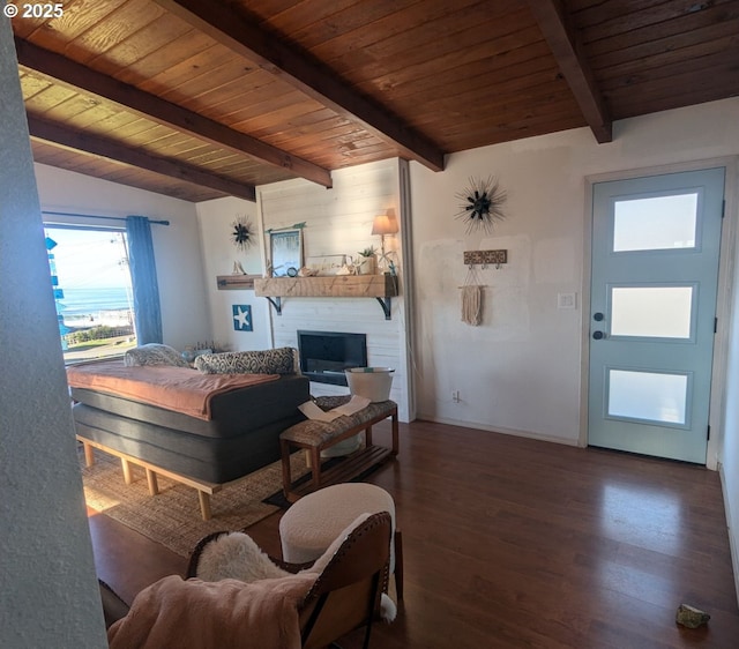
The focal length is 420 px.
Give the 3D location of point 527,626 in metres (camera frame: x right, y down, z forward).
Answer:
(0.65, 1.24, 1.71)

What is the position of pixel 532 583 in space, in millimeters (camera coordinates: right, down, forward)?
(759, 1204, 1938)

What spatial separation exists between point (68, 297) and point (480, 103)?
4.54 m

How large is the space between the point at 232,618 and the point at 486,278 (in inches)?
124

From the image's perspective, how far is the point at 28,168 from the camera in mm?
487

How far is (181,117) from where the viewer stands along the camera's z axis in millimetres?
3023

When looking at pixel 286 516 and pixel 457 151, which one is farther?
pixel 457 151

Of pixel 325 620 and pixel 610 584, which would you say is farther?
pixel 610 584

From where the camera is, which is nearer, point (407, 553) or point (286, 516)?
point (286, 516)

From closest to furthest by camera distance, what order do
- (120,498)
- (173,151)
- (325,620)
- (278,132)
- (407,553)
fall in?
(325,620) < (407,553) < (120,498) < (278,132) < (173,151)

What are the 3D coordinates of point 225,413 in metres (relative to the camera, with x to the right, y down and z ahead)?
(-0.81, 0.51, 2.36)

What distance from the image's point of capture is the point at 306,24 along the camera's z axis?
2096mm

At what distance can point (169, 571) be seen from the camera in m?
2.12

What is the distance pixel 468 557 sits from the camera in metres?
2.14

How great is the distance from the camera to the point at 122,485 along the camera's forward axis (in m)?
3.07

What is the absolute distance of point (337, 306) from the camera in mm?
4445

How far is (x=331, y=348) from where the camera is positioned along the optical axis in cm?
457

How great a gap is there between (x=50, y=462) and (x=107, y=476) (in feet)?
11.0

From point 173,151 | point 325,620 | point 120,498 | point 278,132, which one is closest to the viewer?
point 325,620

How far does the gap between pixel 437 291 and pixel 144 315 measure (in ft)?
11.7

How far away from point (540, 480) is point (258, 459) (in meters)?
1.90

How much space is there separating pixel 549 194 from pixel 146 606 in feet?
11.2

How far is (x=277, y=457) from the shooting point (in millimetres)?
2729
